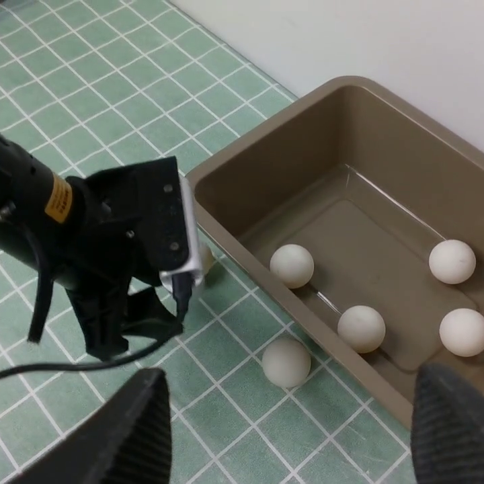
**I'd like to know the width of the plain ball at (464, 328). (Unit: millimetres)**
About 40 millimetres, judging by the image.

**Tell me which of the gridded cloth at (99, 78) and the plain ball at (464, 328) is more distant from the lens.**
It would be the gridded cloth.

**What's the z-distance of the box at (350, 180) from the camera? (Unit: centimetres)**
Estimated at 63 centimetres.

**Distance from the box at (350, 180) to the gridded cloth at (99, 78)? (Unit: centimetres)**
I'd say 32 centimetres.

